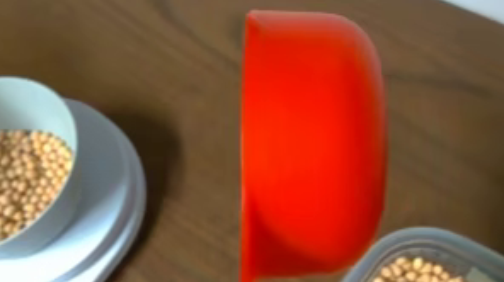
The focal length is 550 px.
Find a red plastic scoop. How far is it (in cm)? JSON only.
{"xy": [310, 70], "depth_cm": 10.3}
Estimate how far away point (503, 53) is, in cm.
42.0
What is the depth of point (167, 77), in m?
0.443
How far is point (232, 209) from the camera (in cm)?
38.5
